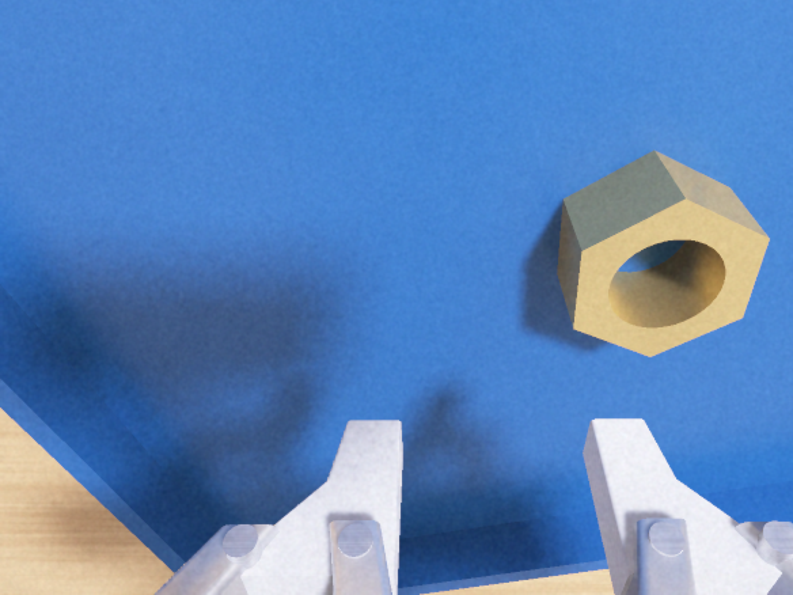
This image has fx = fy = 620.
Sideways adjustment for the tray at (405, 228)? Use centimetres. left: 1.7
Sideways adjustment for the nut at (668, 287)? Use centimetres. right: 4.7
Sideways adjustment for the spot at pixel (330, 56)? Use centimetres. left: 3.0
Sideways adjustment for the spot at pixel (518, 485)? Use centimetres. right: 2.0
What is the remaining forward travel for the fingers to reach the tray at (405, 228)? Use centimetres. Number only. 5.8
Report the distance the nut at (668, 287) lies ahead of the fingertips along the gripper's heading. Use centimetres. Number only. 5.1
